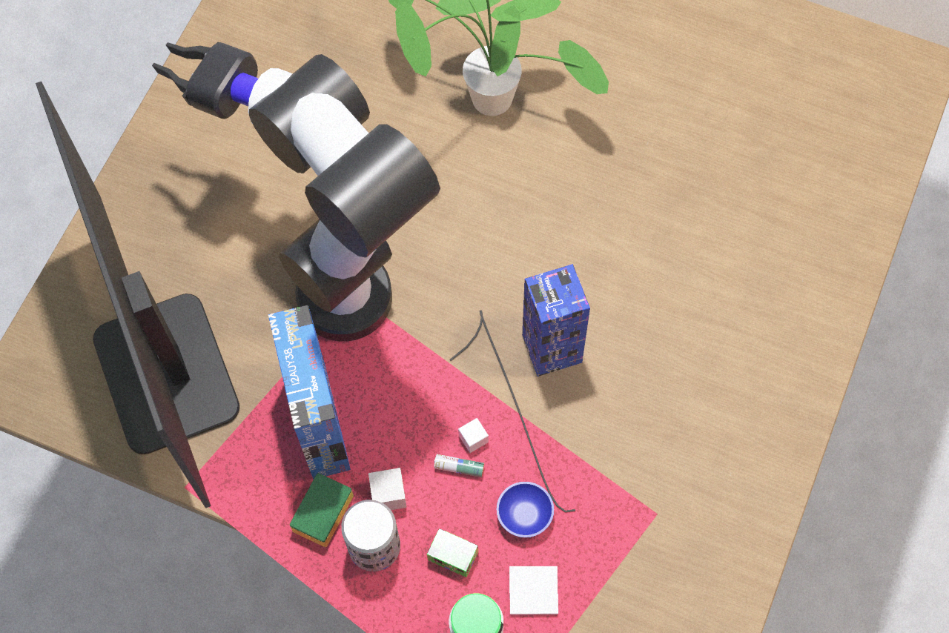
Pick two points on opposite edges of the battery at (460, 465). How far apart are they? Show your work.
Actual span ~ 7.0 cm
Edges: (435, 461), (483, 470)
Apparent span = sqrt((483 - 435)**2 + (470 - 461)**2) = 49 px
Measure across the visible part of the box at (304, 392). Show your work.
Actual span ~ 5.8 cm
Edges: (286, 397), (330, 387)
Apparent span = sqrt((330 - 286)**2 + (397 - 387)**2) = 45 px
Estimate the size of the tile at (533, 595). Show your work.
Actual span ~ 6.6 cm
Edges: (533, 566), (533, 614)
Apparent span = 614 - 566 = 48 px
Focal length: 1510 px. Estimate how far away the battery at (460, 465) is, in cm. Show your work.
Depth = focal length * actual span / apparent span = 1510 * 7.0 / 49 = 215.7 cm
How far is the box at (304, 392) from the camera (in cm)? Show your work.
Depth = focal length * actual span / apparent span = 1510 * 5.8 / 45 = 194.6 cm
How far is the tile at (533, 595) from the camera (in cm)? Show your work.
Depth = focal length * actual span / apparent span = 1510 * 6.6 / 48 = 207.6 cm
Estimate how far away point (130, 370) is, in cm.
222.3
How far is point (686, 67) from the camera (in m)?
2.431
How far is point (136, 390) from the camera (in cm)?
221.1
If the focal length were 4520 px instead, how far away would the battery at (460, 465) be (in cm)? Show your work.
Depth = focal length * actual span / apparent span = 4520 * 7.0 / 49 = 645.7 cm
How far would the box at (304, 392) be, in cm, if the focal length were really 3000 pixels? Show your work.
Depth = focal length * actual span / apparent span = 3000 * 5.8 / 45 = 386.7 cm
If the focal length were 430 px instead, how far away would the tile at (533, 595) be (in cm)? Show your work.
Depth = focal length * actual span / apparent span = 430 * 6.6 / 48 = 59.1 cm
